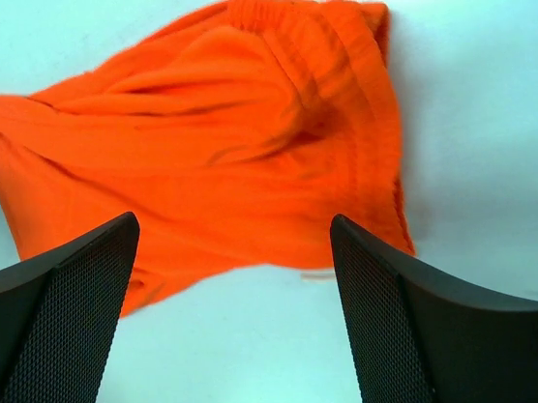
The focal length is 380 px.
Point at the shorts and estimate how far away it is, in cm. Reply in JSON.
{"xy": [201, 135], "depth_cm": 28.5}
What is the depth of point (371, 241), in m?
0.114
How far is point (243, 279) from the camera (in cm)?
34.4
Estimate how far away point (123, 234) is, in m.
0.132
